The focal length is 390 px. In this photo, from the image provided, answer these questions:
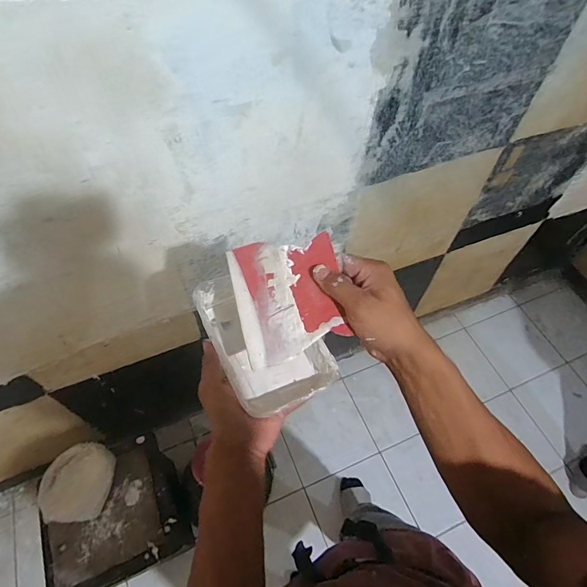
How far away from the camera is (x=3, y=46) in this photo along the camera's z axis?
417 mm

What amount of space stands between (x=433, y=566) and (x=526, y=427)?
51.75 inches

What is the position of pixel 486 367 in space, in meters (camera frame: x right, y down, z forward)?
(0.812, 0.310, 1.660)

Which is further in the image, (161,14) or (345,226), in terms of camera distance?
(345,226)

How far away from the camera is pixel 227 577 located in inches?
13.82

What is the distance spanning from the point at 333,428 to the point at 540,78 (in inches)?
46.84

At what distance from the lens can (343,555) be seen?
1.649ft

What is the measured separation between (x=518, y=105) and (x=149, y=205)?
774 millimetres

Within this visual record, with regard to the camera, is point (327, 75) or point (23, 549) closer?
point (327, 75)

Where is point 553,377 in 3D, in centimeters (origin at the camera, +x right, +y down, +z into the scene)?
(105.8, 34.0, 160.5)

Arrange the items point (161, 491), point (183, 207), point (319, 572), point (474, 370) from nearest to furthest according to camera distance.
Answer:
point (319, 572)
point (183, 207)
point (161, 491)
point (474, 370)

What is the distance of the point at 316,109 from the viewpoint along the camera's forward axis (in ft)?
2.082

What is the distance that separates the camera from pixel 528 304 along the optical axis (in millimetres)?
1750

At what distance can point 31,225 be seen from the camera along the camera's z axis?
1.970 feet

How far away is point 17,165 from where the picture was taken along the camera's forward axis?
51.9 cm

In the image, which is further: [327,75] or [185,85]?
[327,75]

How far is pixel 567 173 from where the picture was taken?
3.740 feet

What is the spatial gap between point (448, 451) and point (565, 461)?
56.02 inches

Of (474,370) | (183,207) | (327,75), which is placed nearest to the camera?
(327,75)

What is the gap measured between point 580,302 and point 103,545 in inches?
80.43

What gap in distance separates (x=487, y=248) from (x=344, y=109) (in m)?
0.947

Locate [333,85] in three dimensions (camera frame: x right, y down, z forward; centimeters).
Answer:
(6.1, -32.2, 61.1)

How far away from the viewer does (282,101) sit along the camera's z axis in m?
0.599
